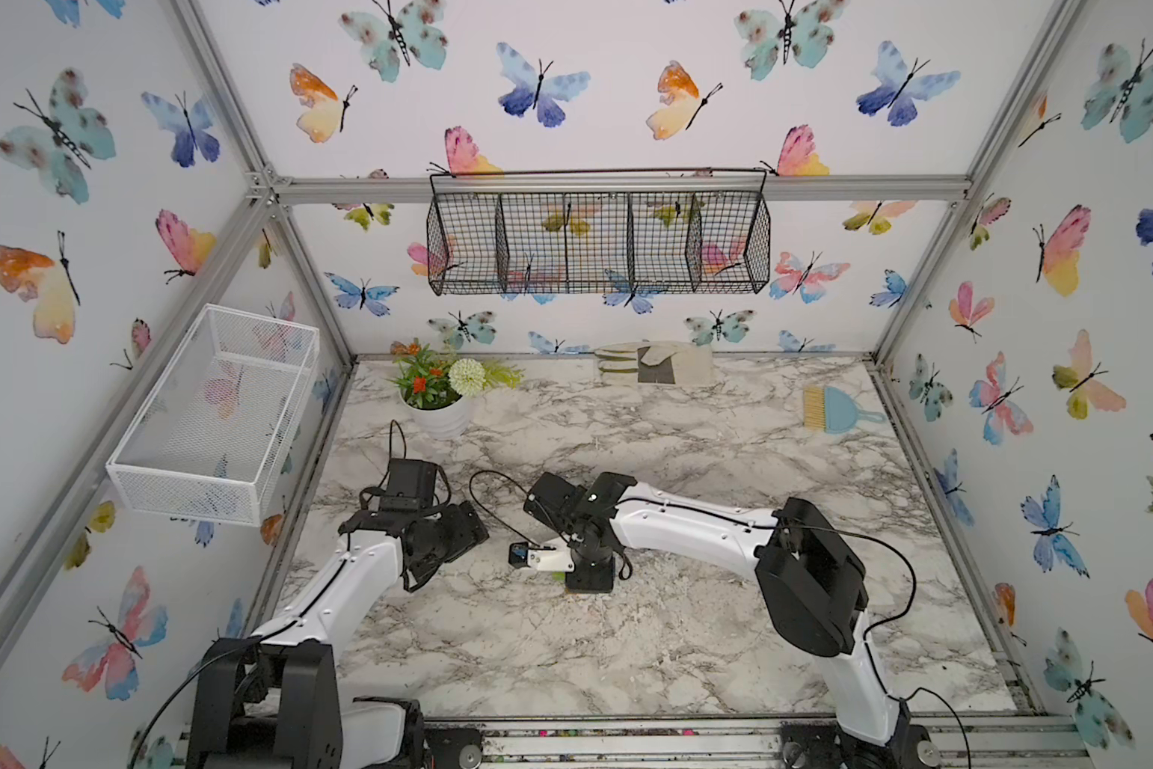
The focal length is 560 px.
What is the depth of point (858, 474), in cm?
104.8
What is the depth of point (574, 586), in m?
0.78
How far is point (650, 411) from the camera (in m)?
1.15
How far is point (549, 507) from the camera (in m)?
0.72
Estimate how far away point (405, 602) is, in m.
0.90
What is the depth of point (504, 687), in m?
0.82
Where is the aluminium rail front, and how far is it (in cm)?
(747, 752), 76.5 cm
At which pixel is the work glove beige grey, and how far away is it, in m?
(680, 363), 1.226 m
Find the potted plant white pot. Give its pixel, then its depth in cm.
(452, 418), 104.7 cm
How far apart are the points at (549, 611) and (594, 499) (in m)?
0.32
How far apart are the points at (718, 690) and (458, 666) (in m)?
0.38
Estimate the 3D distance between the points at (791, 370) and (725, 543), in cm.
77.1
